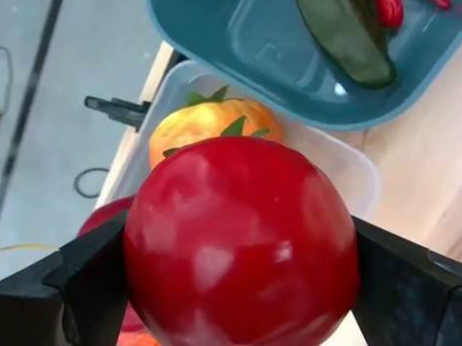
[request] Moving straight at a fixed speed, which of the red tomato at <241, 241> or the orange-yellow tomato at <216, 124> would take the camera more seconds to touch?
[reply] the orange-yellow tomato
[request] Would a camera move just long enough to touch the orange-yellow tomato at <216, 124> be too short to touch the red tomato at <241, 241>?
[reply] no
